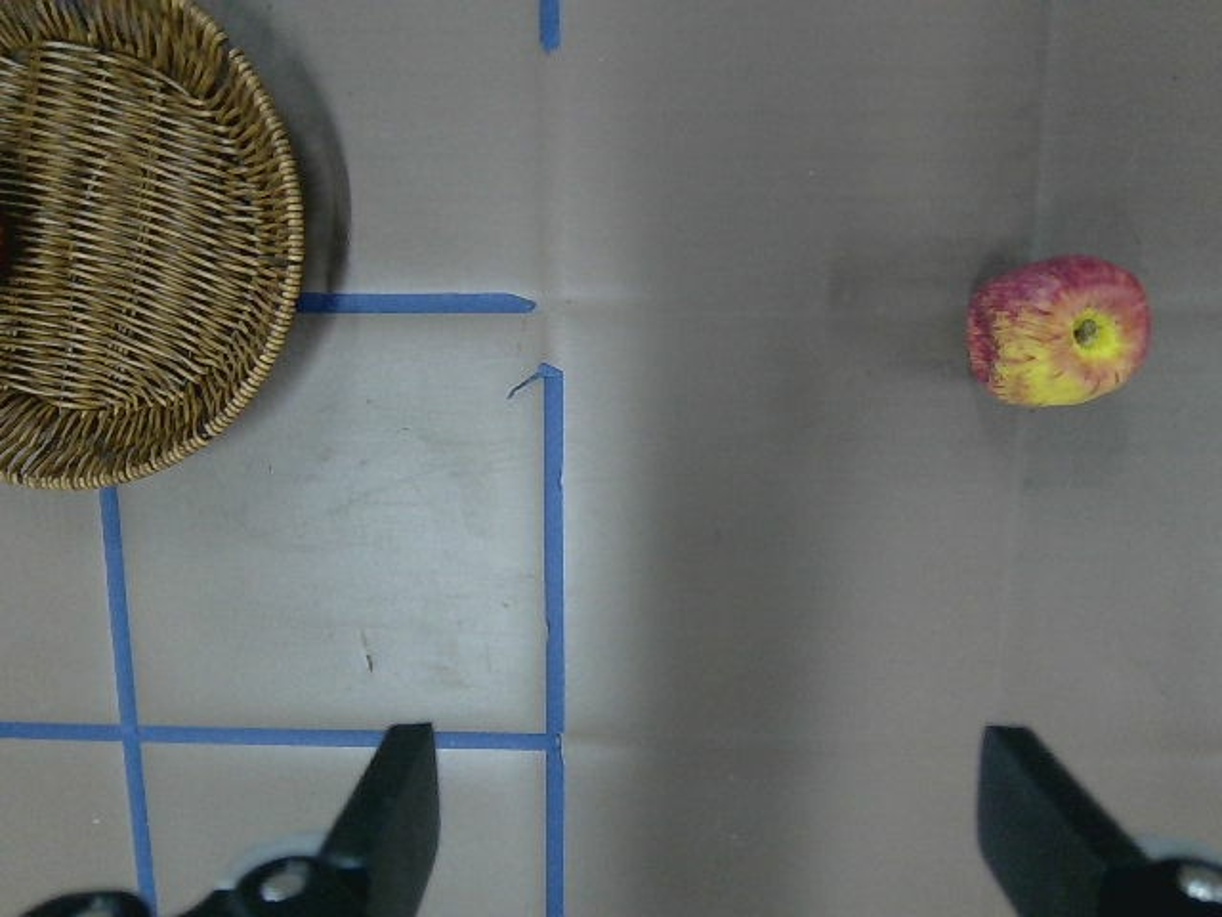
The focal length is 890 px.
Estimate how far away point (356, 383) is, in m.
0.453
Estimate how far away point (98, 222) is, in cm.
43.8
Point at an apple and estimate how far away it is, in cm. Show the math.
Location: (1058, 325)
Edge pixels: (1059, 256), (1059, 404)
Span in pixels = 404 - 256 = 148 px
Physical span ≈ 6.4 cm
Depth = focal length × physical span / span in pixels = 890 × 6.4 / 148 = 38.5 cm
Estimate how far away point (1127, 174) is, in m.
0.421
